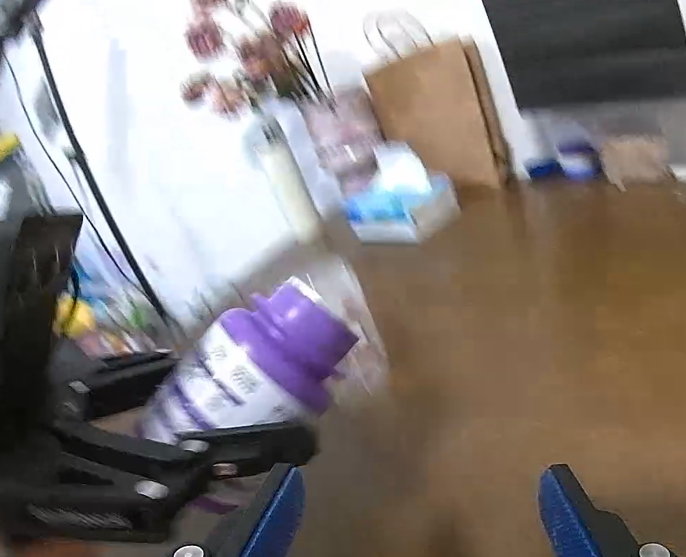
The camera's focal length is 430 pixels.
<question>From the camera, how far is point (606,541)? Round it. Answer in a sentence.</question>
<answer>The camera is 6 centimetres from point (606,541).</answer>
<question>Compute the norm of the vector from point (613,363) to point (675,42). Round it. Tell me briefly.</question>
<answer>Somewhere around 41 centimetres.</answer>
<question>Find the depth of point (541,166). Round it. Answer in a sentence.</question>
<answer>Point (541,166) sits about 64 centimetres away.</answer>
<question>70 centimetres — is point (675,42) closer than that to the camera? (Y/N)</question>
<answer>Y</answer>
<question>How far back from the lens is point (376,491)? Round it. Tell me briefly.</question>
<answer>Roughly 24 centimetres.</answer>
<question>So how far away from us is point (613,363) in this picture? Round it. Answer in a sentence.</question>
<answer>The depth is 24 centimetres.</answer>
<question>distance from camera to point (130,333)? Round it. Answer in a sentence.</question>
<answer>It's 183 centimetres away.</answer>
